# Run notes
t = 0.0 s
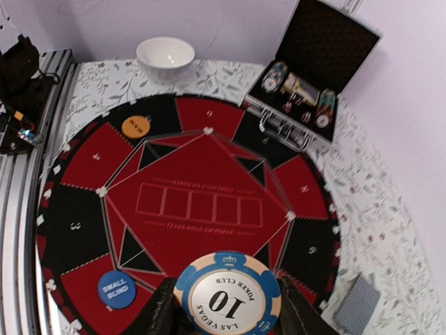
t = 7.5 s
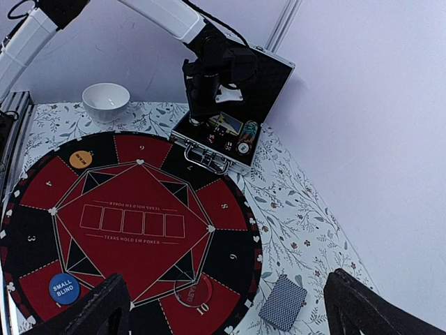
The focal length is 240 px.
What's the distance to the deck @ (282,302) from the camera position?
Looks like 34.6 centimeters.
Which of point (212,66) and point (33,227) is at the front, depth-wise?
It's point (33,227).
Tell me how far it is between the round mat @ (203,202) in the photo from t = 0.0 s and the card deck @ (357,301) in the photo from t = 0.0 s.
About 28.6 centimeters apart.
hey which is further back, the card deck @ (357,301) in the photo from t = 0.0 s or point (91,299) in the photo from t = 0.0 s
The card deck @ (357,301) in the photo from t = 0.0 s, it's more distant.
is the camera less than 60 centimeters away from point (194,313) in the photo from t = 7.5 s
yes
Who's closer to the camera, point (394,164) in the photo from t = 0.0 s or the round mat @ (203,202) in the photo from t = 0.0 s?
The round mat @ (203,202) in the photo from t = 0.0 s is closer.
